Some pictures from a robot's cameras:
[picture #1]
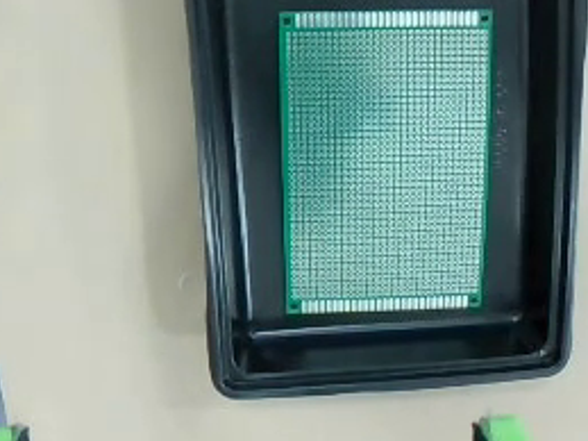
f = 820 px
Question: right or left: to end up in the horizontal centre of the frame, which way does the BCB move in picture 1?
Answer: left

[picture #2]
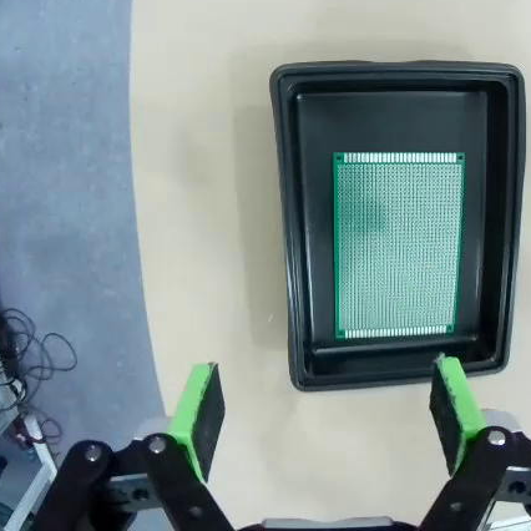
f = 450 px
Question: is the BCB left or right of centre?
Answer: right

